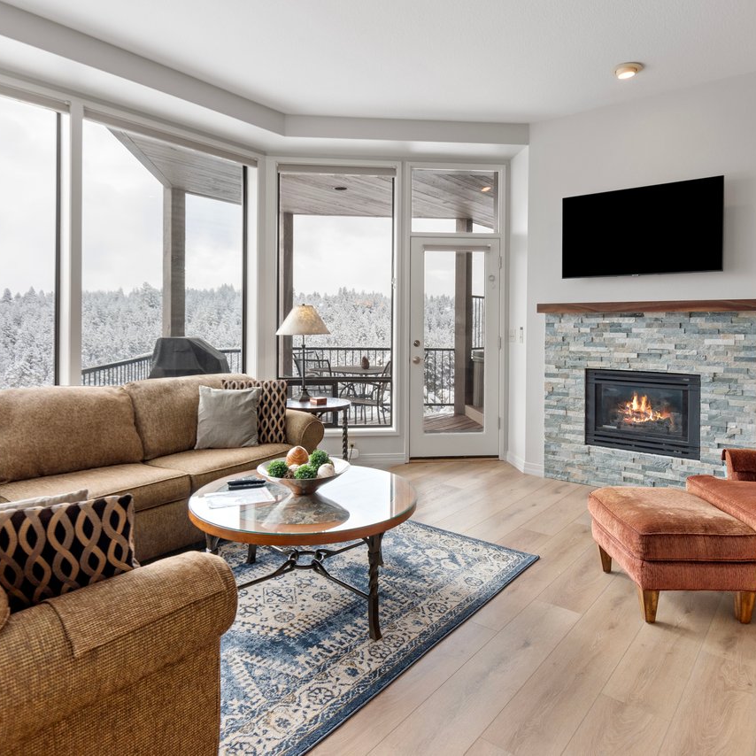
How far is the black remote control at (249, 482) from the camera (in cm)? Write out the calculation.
Edges: (227, 484), (266, 481)
True size across the line of sight: about 18.7 cm
Size in pixels = sqrt((266 - 227)^2 + (484 - 481)^2) = 39 px
Focal length: about 570 px
Distance = focal length * true size / size in pixels = 570 * 18.7 / 39 = 273.3 cm
